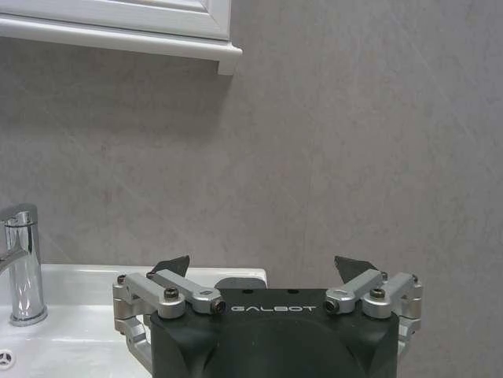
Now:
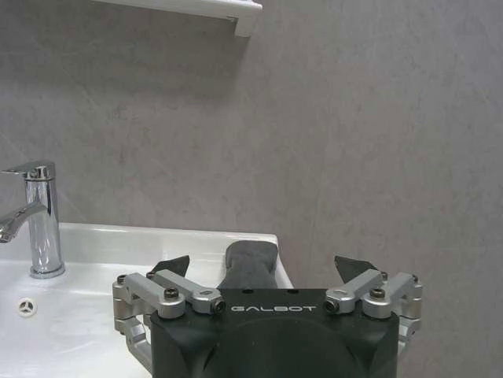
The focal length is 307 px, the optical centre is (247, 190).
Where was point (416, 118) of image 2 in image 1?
[400, 149]
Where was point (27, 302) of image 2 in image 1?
[5, 354]
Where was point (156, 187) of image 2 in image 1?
[142, 224]
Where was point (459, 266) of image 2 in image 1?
[450, 293]
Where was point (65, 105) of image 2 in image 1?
[49, 146]
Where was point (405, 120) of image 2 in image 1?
[389, 151]
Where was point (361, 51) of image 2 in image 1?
[342, 86]
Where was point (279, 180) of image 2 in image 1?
[266, 214]
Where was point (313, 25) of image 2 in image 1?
[295, 62]
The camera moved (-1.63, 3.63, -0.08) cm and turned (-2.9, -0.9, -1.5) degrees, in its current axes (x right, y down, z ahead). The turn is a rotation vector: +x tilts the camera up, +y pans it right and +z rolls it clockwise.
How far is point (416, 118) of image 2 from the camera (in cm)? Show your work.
Same point in image 1: (400, 149)
Lens distortion: small
Corrected for the turn = (400, 149) rotated by (2.9, 0.9, 1.5) degrees = (409, 137)
Shift in y = 137 - 118 = 19 px
Pixels from centre = 137 - 190 = -53 px
Depth = (focal length · move down - pixels from centre · move ahead) / shift = (307 · 3.63 - (-53) · (-0.08)) / 19 = (1114.41 - 4.24) / 19 = 1110.17 / 19 = 58.4 cm
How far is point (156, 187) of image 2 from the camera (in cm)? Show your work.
Same point in image 1: (142, 224)
Lens distortion: small
Corrected for the turn = (142, 224) rotated by (2.9, 0.9, 1.5) degrees = (147, 206)
Shift in y = 206 - 187 = 19 px
Pixels from centre = 206 - 190 = 16 px
Depth = (focal length · move down - pixels from centre · move ahead) / shift = (307 · 3.63 - 16 · (-0.08)) / 19 = (1114.41 - (-1.28)) / 19 = 1115.69 / 19 = 58.7 cm
